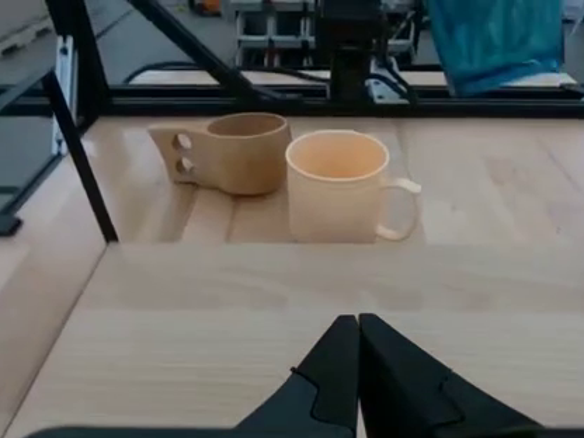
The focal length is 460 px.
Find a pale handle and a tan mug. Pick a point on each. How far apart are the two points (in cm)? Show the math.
Pale handle: pixel (410, 187), depth ≈ 36.1 cm
Tan mug: pixel (339, 159), depth ≈ 40.5 cm
Difference in the image plane ≈ 6.3 cm
Depth difference = 40.5 - 36.1 = 4.4 cm
Distance = √(difference in the image plane² + depth difference²) = √(6.3² + 4.4²) = 7.7 cm
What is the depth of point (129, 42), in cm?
339.1
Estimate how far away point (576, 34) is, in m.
3.65
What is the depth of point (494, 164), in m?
0.54
